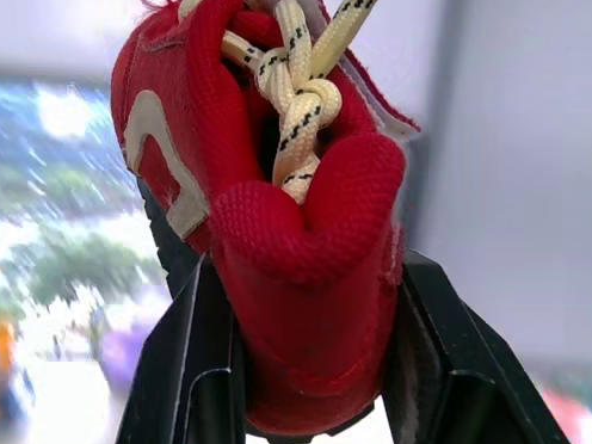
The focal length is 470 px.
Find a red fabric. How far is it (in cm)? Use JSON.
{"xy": [310, 285], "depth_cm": 5.7}
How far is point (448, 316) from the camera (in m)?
0.069
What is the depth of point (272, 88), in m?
0.069
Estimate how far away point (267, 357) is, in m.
0.066
